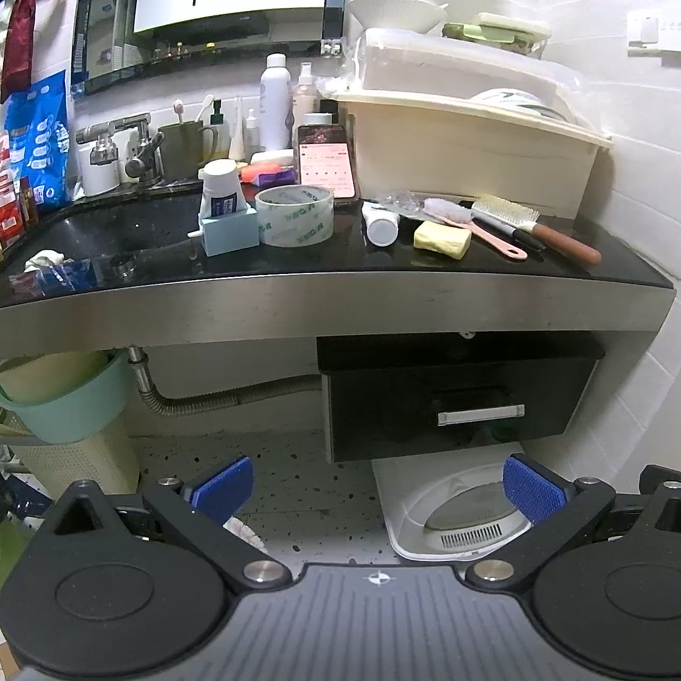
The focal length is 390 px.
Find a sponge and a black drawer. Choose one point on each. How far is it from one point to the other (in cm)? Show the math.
Sponge: pixel (437, 237), depth ≈ 36.1 cm
Black drawer: pixel (399, 396), depth ≈ 54.2 cm
Gap across the image ≈ 17.0 cm
Depth gap = 54.2 − 36.1 = 18.1 cm
Straight-line distance = √(gap across the image² + depth gap²) = √(17.0² + 18.1²) = 24.8 cm
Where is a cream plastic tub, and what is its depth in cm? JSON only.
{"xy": [437, 145], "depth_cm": 45.4}
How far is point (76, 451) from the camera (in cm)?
61.7
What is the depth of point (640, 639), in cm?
3.7
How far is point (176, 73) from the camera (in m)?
0.52
